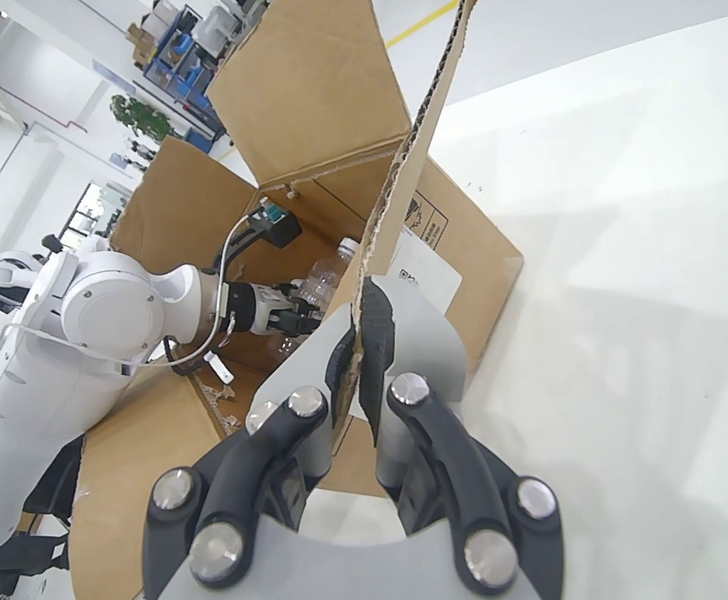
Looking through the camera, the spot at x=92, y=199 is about 593.8 centimeters away.
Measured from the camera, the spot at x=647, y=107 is 29.9 centimeters away.
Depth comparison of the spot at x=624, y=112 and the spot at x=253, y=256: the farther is the spot at x=253, y=256.
